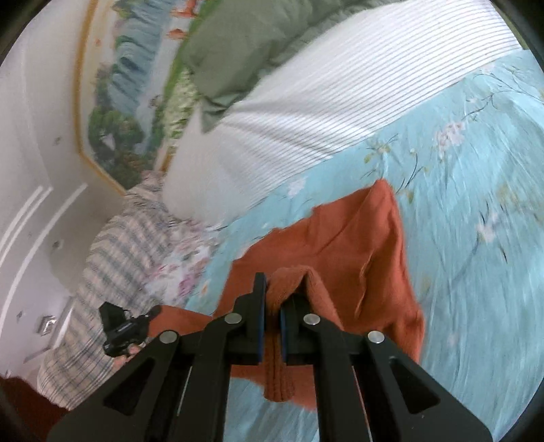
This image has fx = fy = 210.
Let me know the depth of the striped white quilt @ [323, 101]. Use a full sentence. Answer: The camera is separated from the striped white quilt @ [323, 101] by 41 centimeters.
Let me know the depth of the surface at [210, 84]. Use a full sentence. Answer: The camera is separated from the surface at [210, 84] by 45 centimeters.
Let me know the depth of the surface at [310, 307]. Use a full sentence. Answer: The camera is separated from the surface at [310, 307] by 9 centimeters.
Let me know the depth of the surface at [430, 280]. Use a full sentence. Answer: The camera is separated from the surface at [430, 280] by 16 centimeters.
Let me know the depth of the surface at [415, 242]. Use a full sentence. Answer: The camera is separated from the surface at [415, 242] by 20 centimeters.
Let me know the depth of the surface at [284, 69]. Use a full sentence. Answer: The camera is separated from the surface at [284, 69] by 39 centimeters.
